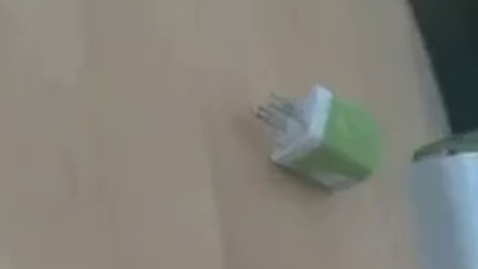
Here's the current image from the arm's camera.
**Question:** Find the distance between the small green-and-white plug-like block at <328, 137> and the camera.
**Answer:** 27.9cm

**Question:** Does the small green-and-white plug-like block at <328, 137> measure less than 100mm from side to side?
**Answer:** yep

